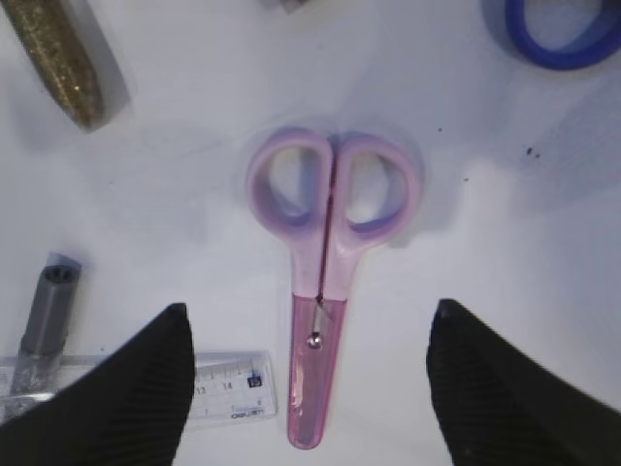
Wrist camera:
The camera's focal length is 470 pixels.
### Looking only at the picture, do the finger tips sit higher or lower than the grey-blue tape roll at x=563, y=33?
lower

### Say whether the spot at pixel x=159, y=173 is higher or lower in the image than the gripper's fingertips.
higher

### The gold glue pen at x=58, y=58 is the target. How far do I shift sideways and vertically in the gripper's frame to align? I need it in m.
0.066 metres to the left; 0.058 metres up

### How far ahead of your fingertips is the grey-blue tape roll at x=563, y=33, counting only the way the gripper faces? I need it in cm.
3.3 centimetres

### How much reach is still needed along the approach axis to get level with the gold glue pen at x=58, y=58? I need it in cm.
3.7 centimetres

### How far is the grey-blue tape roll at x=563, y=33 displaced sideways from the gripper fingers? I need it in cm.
6.8 centimetres to the right

